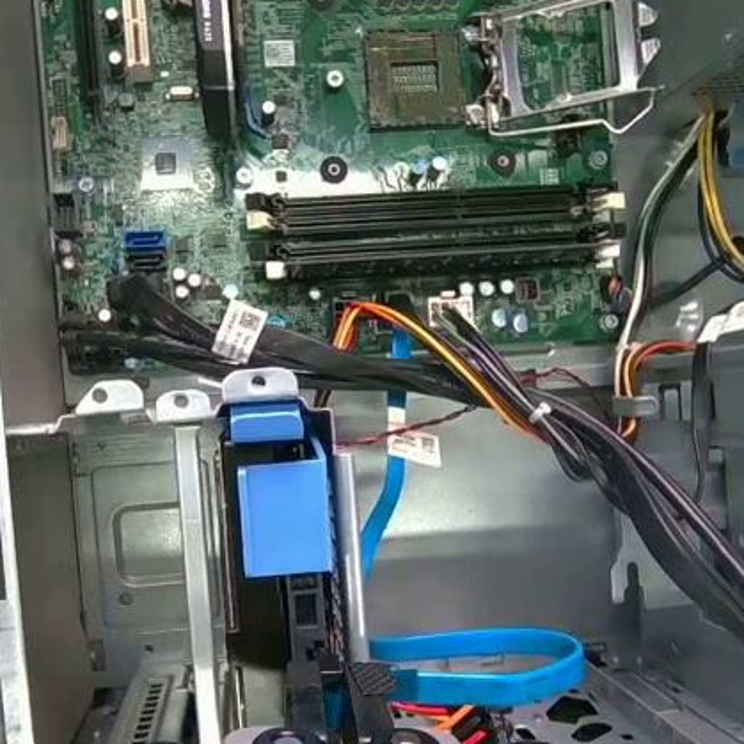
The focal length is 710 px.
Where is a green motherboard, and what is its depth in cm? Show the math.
Location: (354, 79)
Edge pixels: (52, 167), (611, 167)
Size in the image = 611 - 52 = 559 px
Real size ≈ 24.6 cm
Distance from the camera = focal length · real size / size in the image = 710 · 24.6 / 559 = 31.2 cm
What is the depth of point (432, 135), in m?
0.308
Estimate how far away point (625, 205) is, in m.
0.323
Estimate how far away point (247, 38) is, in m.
0.302
